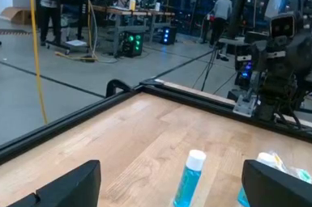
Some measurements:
Input: Which way should you move, and how far in each direction, so you point directly at the tubes seen at (189, 180)?
Output: 47 millimetres to the right, then 140 millimetres down
Input: how much further forward from the jaw tips to the tubes seen at (189, 180)
Output: 213 millimetres
